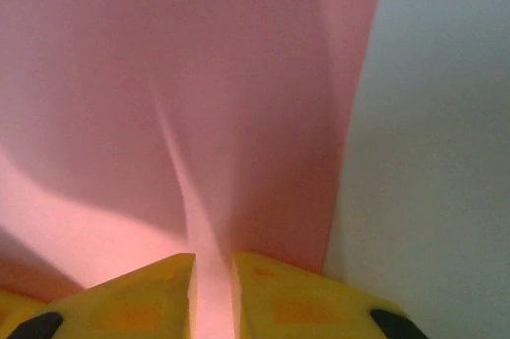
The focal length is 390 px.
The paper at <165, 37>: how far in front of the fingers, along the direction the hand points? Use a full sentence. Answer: The fingertips would draw level with the paper at <165, 37> after a forward move of 1.1 inches.
